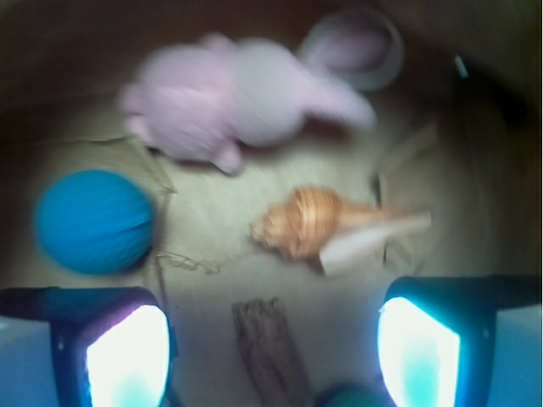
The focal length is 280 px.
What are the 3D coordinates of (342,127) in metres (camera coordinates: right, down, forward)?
(0.042, -0.040, 0.138)

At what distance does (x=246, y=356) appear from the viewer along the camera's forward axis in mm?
123

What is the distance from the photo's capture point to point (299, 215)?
0.347 ft

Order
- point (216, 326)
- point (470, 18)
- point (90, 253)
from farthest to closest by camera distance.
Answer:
point (216, 326) → point (90, 253) → point (470, 18)

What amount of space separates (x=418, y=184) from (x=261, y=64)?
0.307 ft

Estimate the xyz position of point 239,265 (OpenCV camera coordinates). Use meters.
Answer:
(-0.008, 0.027, 0.129)

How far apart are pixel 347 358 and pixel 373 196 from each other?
76mm

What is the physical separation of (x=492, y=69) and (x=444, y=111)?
50 millimetres

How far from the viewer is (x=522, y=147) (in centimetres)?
11.4

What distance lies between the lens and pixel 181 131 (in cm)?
10.9

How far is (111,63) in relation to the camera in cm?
11.2

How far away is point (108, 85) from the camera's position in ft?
0.392

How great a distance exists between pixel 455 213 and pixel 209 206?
0.394 feet

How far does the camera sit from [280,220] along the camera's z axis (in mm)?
109

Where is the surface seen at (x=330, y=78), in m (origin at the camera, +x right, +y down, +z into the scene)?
(0.029, -0.052, 0.110)

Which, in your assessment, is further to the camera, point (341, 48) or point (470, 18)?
point (341, 48)

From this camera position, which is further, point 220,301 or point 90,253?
point 220,301

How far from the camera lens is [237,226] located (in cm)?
13.1

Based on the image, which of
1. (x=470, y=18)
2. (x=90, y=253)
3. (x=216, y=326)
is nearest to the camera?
(x=470, y=18)

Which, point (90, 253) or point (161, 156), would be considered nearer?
point (90, 253)

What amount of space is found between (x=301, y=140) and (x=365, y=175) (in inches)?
1.39

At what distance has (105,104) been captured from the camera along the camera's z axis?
124mm

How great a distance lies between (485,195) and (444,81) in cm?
6.0
